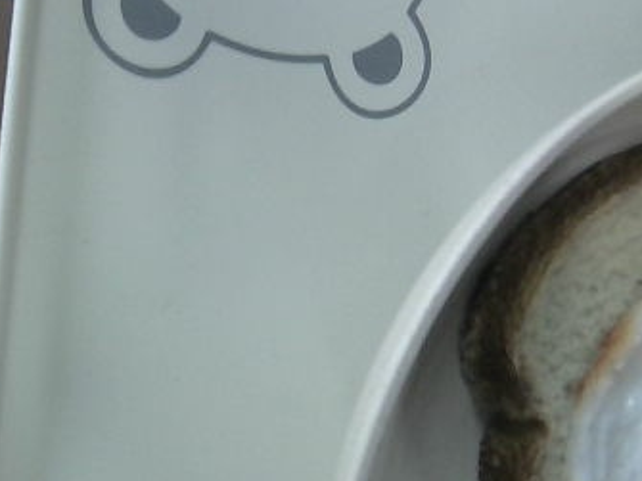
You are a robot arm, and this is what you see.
The nearer to the camera, of point column 606, row 98 and point column 46, row 169, is point column 606, row 98.
In this image, the depth of point column 133, row 190 is roughly 8.8 in.
In this image, point column 435, row 14 is behind point column 16, row 274 by roughly 1.9 in.
